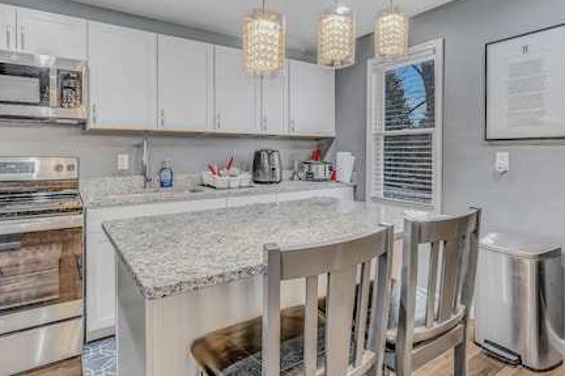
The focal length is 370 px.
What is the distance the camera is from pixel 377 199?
3607mm

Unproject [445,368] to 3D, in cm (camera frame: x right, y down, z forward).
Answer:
(95, 104, 215)

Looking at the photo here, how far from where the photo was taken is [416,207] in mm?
3181

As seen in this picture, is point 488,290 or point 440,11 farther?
point 440,11

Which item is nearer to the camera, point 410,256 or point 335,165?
point 410,256

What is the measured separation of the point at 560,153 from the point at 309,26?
7.45ft

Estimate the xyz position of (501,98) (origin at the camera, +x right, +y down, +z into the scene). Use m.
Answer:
(1.53, -0.62, 2.45)

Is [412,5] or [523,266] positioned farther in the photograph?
[412,5]

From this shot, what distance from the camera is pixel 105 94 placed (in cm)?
280

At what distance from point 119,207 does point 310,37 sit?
2420 mm

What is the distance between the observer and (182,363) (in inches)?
46.3

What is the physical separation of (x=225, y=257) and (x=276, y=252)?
40 cm

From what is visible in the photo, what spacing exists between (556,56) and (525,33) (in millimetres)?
276

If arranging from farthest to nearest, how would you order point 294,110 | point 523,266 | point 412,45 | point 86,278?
point 294,110
point 412,45
point 86,278
point 523,266

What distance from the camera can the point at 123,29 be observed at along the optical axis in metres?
2.83

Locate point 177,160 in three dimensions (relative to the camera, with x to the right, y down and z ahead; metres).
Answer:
(-0.96, -0.26, 3.42)

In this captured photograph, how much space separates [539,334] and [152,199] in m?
2.62

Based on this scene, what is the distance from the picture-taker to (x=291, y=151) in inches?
162

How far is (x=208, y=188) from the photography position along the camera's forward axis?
3.35 m

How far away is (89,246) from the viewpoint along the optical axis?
2.53 metres

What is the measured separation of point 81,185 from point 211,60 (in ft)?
4.85

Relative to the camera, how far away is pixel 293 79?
3.72m

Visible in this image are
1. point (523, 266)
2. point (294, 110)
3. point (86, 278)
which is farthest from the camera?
point (294, 110)
